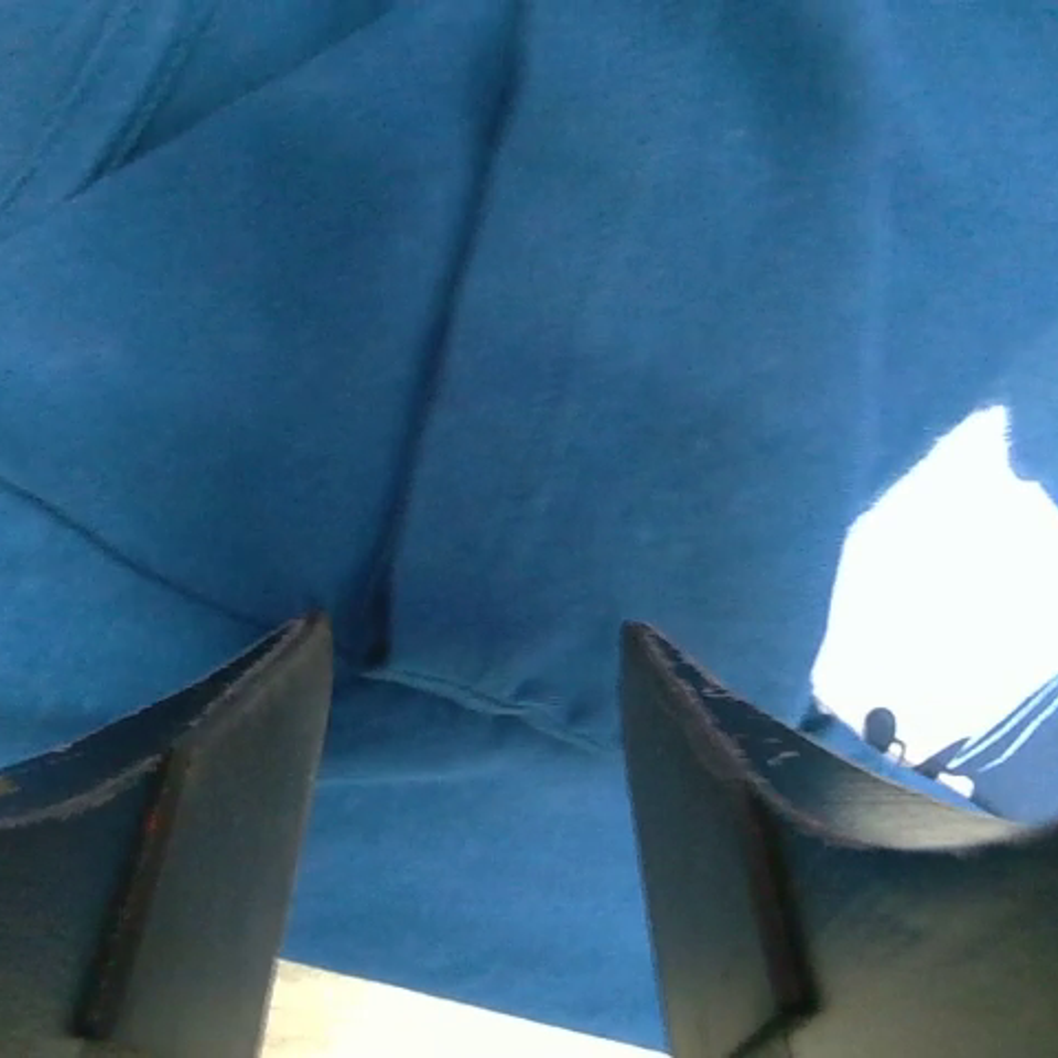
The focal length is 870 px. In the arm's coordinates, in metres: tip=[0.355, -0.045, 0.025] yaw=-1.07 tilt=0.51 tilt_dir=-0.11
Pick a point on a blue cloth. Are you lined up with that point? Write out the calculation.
Blue cloth: at (481, 329)
Going straight down, the gripper lands at: (458, 610)
Error right in the picture ≈ 0.004 m
Error up in the picture ≈ 0.051 m
Picture right, in the arm's axes = (cos(yaw), sin(yaw)) = (cos(-1.07), sin(-1.07)) = (0.480, -0.877)
Picture up, in the arm's axes = (-sin(yaw), cos(yaw)) = (0.877, 0.480)
Move = error right · picture right + error up · picture up = 0.004 · (0.480, -0.877) + 0.051 · (0.877, 0.480) = (0.047, 0.021) m
Goal = tip + move = (0.355, -0.045) + (0.047, 0.021) = (0.402, -0.024) m
Distance to move = √(0.047² + 0.021²) = 0.051 m
Lined up (within 0.02 m)? 0.051 ≥ 0.02, so no
